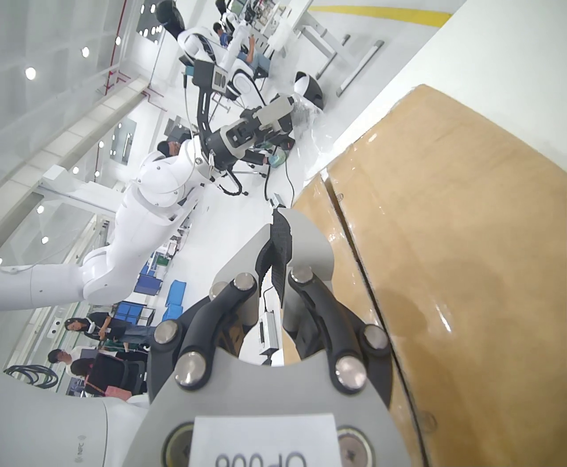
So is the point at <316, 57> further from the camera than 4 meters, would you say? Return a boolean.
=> False
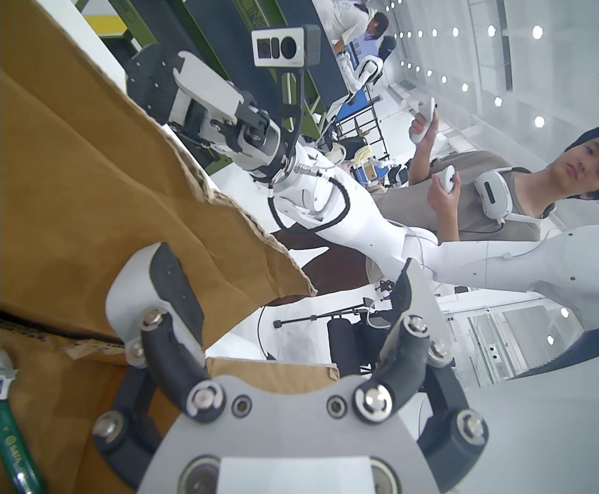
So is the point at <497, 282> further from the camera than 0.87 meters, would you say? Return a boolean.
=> False
